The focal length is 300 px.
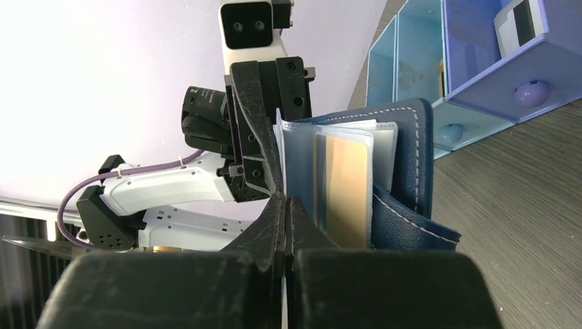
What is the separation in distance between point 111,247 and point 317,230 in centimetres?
47.0

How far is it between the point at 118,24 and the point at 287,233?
71.4 centimetres

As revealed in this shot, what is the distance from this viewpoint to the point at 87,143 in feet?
2.395

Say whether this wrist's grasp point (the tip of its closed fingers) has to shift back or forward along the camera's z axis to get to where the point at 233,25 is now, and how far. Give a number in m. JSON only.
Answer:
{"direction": "forward", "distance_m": 0.090}

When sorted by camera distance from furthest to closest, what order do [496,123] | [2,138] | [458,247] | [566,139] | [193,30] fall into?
1. [2,138]
2. [193,30]
3. [458,247]
4. [496,123]
5. [566,139]

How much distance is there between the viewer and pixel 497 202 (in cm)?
25.5

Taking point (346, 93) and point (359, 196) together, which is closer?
point (359, 196)

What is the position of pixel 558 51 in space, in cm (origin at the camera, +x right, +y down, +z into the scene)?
(15.6, -6.7, 17.3)

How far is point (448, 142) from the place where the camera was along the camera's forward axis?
0.280m

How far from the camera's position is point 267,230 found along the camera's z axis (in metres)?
0.094

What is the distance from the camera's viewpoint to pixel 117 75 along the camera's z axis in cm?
66.3

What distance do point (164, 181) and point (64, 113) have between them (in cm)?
49.8

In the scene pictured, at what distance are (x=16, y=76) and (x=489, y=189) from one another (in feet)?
2.946

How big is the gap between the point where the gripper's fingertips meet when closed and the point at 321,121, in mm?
43

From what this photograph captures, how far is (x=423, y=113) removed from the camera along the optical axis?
86mm

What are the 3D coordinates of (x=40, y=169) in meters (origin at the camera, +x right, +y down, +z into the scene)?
(-0.647, 0.011, 0.751)

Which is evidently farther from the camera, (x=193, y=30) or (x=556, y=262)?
(x=193, y=30)

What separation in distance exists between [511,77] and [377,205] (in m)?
0.174

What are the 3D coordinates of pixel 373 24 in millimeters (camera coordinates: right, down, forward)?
(179, -315, 657)

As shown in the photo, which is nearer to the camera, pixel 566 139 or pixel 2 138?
pixel 566 139

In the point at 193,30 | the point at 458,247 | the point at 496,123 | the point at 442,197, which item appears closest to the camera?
the point at 496,123

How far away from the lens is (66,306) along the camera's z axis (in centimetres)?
3.0

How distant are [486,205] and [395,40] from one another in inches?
8.04

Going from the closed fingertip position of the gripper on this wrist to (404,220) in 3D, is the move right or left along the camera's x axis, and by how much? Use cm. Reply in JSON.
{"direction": "right", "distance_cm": 3.6}

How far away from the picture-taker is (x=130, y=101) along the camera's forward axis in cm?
69.3

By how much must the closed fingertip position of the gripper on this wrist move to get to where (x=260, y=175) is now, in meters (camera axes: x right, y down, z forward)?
(-0.023, -0.008, 0.093)

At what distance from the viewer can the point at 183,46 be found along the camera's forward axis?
650 millimetres
